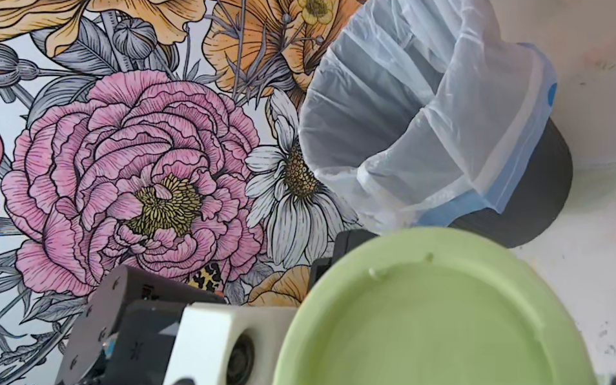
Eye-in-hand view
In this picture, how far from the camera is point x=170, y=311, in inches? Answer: 6.6
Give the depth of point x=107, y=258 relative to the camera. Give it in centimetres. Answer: 69.6
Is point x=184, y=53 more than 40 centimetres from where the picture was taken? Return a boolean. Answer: true
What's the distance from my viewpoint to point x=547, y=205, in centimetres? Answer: 46.4
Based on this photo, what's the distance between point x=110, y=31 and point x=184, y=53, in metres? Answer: 0.088
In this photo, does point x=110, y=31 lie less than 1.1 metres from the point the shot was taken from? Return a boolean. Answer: true
